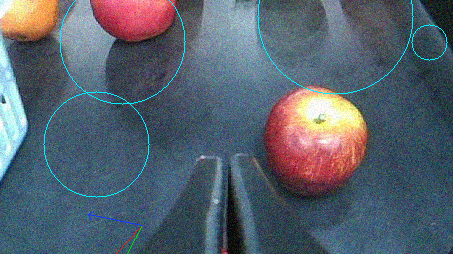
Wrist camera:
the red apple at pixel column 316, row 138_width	7.4 centimetres.
